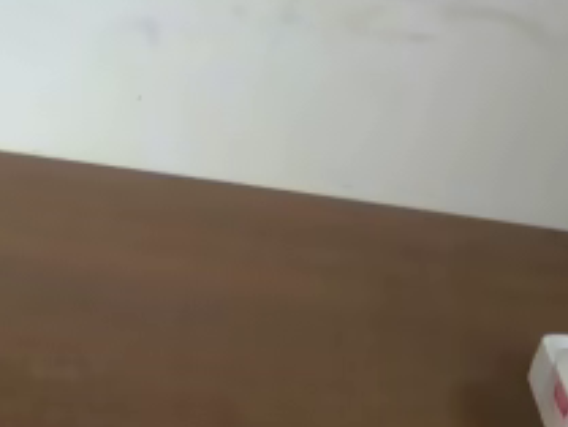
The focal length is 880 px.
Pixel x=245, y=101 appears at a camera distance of 60.5 centimetres.
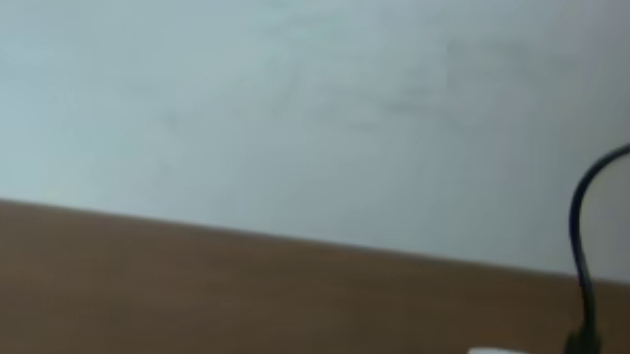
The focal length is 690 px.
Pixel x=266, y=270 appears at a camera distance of 57.5 centimetres.
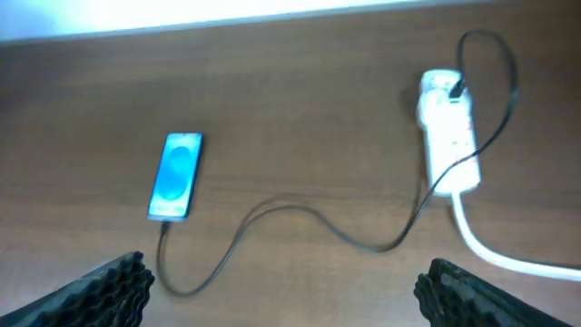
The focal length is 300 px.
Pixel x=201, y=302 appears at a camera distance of 44.7 centimetres.
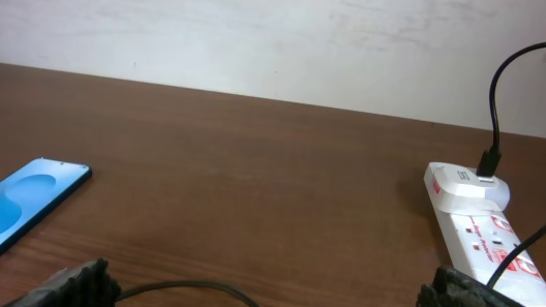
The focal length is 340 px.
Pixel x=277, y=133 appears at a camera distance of 51.2 centimetres.
